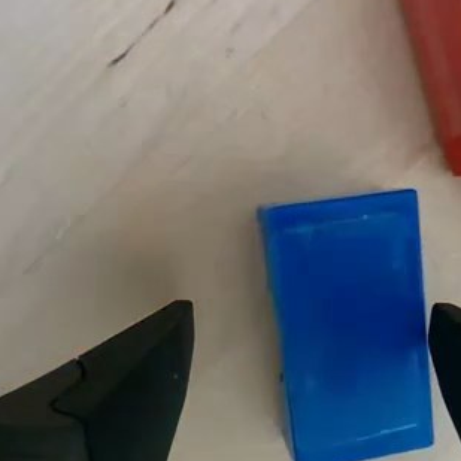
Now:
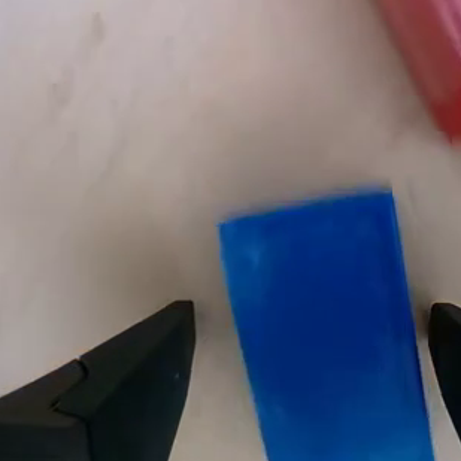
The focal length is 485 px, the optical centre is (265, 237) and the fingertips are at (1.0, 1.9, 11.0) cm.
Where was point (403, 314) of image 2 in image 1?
[416, 306]
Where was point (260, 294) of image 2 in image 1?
[299, 273]
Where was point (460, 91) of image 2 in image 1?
out of view
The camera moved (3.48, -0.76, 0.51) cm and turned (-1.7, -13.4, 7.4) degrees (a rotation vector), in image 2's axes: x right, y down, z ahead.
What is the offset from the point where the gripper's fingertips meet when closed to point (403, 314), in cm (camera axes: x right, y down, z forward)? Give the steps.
Match in image 1: (416, 306)
Lens distortion: small
With the camera's turn undone = (416, 306) rotated by (1.7, 13.4, -7.4) degrees = (560, 268)
Parallax in x = 560 - 403 = 157 px
Pixels from centre = 560 - 265 = 295 px
Depth = (focal length * move right - pixels from centre * move ahead) / parallax = (485 * 3.48 - 295 * 0.51) / 157 = (1687.8 - 150.45) / 157 = 1537.35 / 157 = 9.8 cm
Right of the camera = (x - centre x) * depth / focal length = (403 - 265) * 9.8 / 485 = 2.8 cm
Down from the camera = (y - centre y) * depth / focal length = (314 - 237) * 9.8 / 485 = 1.6 cm
From the fingertips = (right, down, depth) - fingertips = (2.8, 1.6, 9.8) - (1.0, 1.9, 11.0) = (1.8, -0.3, -1.2) cm
If I closed now, would that point be between the fingertips? yes
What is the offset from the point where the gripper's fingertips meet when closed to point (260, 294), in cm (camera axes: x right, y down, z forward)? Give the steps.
Match in image 1: (299, 273)
Lens distortion: small
With the camera's turn undone = (299, 273) rotated by (1.7, 13.4, -7.4) degrees = (420, 247)
Parallax in x = 420 - 260 = 160 px
Pixels from centre = 420 - 265 = 155 px
Depth = (focal length * move right - pixels from centre * move ahead) / parallax = (485 * 3.48 - 155 * 0.51) / 160 = (1687.8 - 79.05) / 160 = 1608.75 / 160 = 10.1 cm
Right of the camera = (x - centre x) * depth / focal length = (260 - 265) * 10.1 / 485 = -0.1 cm
Down from the camera = (y - centre y) * depth / focal length = (294 - 237) * 10.1 / 485 = 1.2 cm
From the fingertips = (right, down, depth) - fingertips = (-0.1, 1.2, 10.1) - (1.0, 1.9, 11.0) = (-1.1, -0.7, -0.9) cm
If I closed now, would that point be between the fingertips? yes
